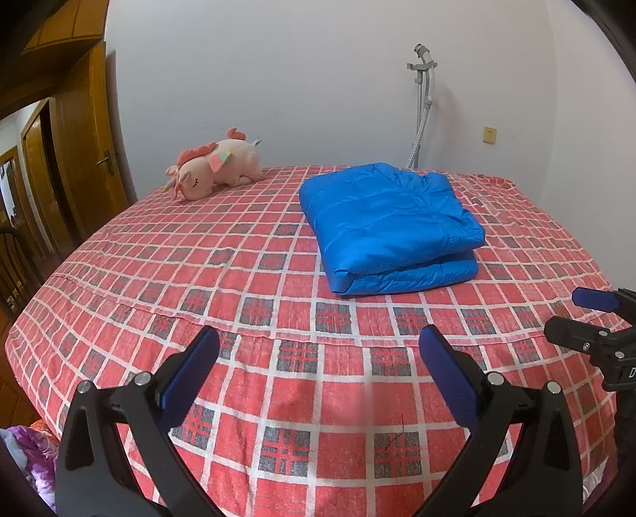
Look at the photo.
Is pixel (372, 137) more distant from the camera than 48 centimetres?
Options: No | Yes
Yes
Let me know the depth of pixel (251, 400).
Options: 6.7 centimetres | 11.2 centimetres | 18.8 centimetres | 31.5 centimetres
18.8 centimetres
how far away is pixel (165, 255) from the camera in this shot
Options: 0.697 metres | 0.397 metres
0.397 metres
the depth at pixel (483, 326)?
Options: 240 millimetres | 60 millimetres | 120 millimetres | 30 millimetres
240 millimetres
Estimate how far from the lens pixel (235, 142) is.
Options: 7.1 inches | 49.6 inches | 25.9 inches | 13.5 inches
25.9 inches
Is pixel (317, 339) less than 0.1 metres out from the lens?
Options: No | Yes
No
